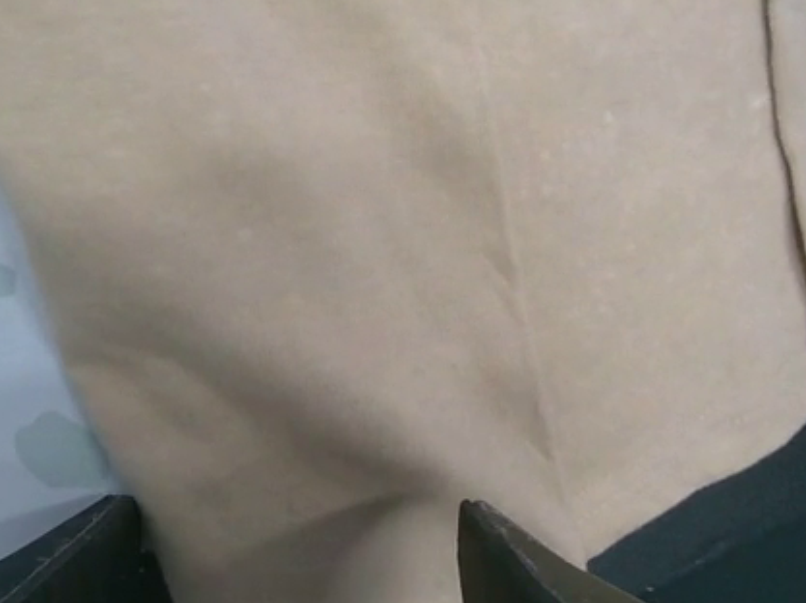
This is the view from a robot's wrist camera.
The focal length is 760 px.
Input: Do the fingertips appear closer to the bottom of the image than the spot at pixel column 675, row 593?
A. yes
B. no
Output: B.
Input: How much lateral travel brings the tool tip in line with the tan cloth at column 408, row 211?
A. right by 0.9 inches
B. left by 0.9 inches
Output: A.
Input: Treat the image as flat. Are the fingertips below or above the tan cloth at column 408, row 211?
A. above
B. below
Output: B.
